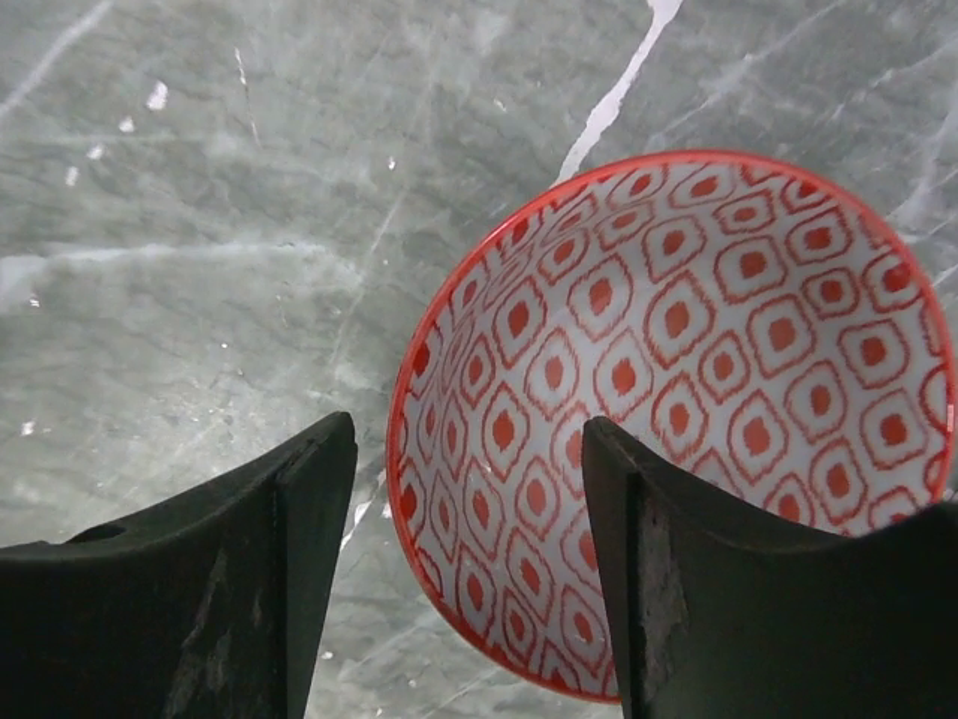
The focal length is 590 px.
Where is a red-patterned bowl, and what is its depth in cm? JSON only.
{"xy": [713, 300], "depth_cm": 15.2}
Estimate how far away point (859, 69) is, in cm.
16.1
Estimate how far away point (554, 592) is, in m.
0.143
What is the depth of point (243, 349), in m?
0.163
